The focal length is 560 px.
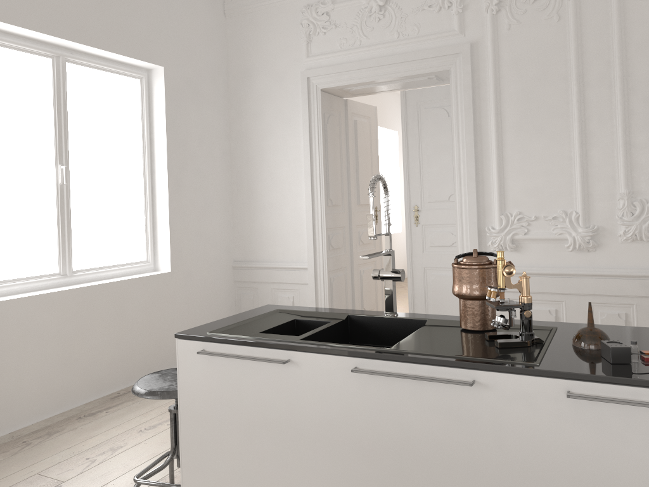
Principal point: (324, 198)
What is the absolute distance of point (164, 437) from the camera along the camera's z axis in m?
3.33

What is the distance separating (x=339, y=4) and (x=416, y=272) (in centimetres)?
256

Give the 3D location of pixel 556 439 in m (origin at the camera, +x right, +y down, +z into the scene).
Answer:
(0.61, 0.64, 1.48)

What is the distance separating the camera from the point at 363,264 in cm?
582

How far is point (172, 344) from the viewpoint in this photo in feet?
15.8

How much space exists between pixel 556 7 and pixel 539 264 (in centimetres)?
193

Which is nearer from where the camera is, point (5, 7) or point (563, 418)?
point (563, 418)

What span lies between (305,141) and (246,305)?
5.66ft

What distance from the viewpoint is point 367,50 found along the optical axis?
193 inches

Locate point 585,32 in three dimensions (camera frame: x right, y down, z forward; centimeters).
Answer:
(191, -121, 410)

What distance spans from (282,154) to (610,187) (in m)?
2.79

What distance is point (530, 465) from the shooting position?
1513 mm

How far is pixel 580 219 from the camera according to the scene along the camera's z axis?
13.4 ft

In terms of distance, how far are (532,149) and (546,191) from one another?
0.33m

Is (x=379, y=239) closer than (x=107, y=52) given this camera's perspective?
No

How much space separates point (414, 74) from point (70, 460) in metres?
3.67

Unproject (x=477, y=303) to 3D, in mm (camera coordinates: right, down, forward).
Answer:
(537, 368, 1967)

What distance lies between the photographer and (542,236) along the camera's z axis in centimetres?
422

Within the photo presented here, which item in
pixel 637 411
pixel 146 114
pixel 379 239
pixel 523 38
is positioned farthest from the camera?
pixel 379 239

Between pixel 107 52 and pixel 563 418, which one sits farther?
pixel 107 52

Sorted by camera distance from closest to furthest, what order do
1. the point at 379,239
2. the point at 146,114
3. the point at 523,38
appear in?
the point at 523,38
the point at 146,114
the point at 379,239

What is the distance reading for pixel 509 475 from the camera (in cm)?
154

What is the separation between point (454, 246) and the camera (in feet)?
16.8
